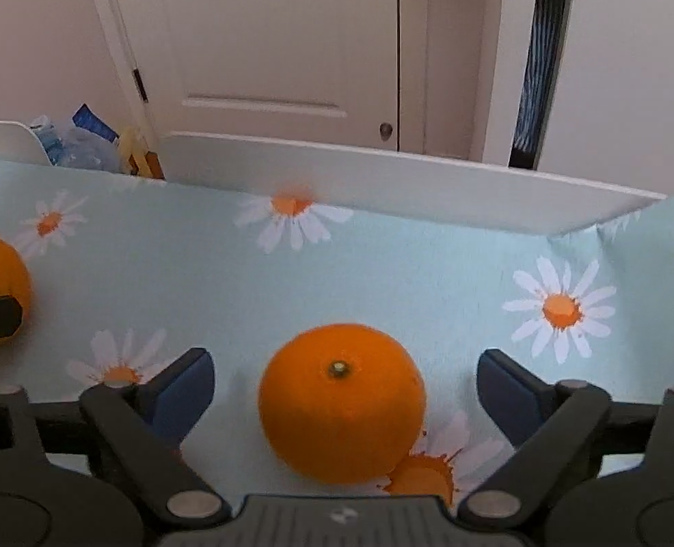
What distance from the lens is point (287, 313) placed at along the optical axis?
22.7cm

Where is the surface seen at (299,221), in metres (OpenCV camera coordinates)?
(-0.019, -0.026, 0.258)

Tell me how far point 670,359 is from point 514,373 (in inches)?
3.50

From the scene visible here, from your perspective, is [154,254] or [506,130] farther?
[506,130]

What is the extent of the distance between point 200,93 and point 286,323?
1.27 metres

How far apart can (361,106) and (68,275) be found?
3.574 feet

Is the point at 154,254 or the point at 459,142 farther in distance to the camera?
the point at 459,142

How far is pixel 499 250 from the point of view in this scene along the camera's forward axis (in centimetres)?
23.6

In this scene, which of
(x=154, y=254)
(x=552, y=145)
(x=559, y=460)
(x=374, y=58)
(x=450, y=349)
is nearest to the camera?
(x=559, y=460)

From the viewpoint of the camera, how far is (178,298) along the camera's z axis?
23.6 centimetres

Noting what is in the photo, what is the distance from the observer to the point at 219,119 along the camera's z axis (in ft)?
4.55

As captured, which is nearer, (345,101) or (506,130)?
(506,130)

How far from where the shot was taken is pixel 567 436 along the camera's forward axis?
76 mm

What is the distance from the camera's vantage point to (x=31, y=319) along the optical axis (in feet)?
0.76

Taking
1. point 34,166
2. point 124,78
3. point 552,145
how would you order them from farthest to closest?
point 124,78 → point 34,166 → point 552,145

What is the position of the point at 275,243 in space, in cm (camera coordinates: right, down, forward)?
(-3.0, -1.5, 25.1)

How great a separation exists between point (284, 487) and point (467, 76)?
3.590 ft

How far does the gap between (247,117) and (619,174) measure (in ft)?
4.00

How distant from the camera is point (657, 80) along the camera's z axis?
225mm

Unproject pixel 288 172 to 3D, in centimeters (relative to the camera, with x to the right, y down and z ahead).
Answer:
(-2.5, -5.1, 25.5)

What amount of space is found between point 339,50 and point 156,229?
99.3 cm

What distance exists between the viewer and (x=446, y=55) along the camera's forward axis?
1.05m

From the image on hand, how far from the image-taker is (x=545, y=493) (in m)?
0.06
